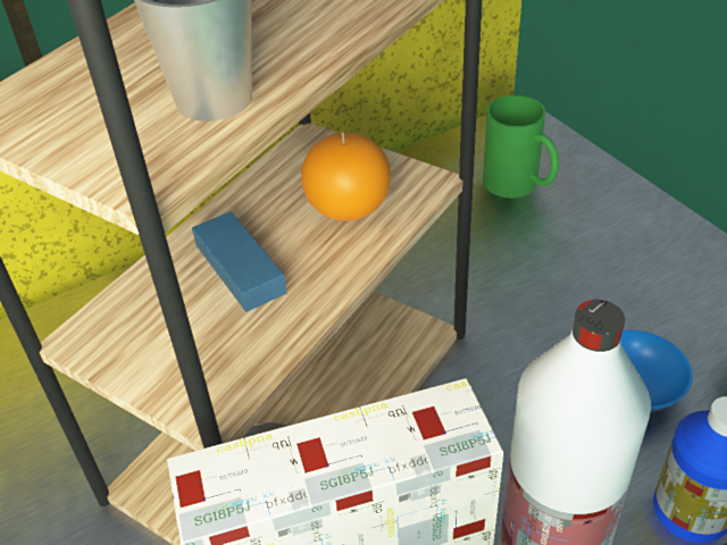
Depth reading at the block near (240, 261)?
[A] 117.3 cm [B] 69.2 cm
B
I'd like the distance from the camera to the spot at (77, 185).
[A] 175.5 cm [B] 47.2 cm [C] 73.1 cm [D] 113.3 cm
B
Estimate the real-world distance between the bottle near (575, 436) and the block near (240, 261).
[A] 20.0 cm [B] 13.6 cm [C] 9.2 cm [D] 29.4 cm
D
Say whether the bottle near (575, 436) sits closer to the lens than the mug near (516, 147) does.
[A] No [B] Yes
B
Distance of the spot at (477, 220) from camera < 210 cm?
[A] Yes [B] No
A
